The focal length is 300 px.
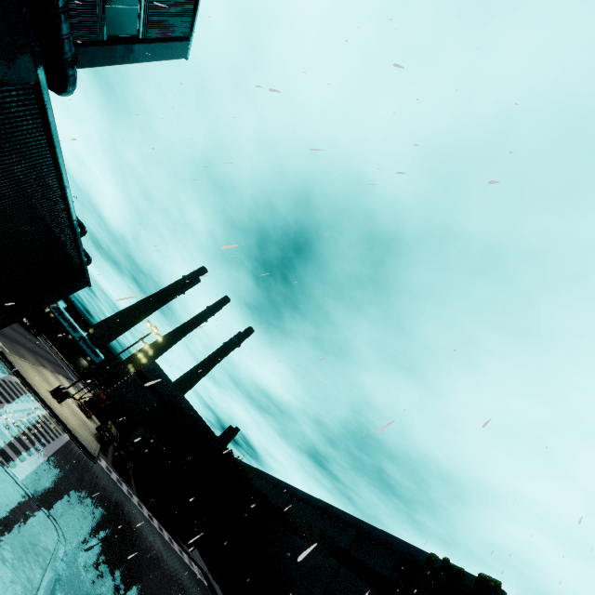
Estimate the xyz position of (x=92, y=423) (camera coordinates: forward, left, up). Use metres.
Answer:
(36.06, 24.85, -15.27)

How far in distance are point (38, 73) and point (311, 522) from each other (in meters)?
34.9

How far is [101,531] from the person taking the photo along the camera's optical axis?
13727 mm

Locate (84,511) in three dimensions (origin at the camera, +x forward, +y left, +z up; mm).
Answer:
(13609, 9760, -9803)

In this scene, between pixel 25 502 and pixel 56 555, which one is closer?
pixel 56 555

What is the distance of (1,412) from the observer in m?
13.8

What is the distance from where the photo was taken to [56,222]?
21.4ft

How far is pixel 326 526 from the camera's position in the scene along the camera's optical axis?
26.8 meters

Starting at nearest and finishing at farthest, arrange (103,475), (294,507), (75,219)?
(75,219) < (103,475) < (294,507)

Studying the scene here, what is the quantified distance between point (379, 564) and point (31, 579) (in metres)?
22.4

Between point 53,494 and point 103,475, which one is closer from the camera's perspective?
point 53,494

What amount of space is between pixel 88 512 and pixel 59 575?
7031 mm

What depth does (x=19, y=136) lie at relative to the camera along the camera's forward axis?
4305mm

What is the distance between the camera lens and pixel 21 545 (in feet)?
24.3

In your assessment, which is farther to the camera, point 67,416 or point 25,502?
point 67,416

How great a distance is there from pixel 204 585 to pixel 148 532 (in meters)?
8.28

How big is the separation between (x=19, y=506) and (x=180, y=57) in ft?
62.9

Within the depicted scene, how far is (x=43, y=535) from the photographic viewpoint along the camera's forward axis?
8.57 m

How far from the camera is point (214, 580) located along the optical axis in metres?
29.7

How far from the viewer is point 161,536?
2411 centimetres

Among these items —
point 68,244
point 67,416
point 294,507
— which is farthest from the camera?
point 294,507

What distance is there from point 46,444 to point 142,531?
956 cm

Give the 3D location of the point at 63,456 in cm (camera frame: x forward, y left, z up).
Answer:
(1722, 1353, -917)
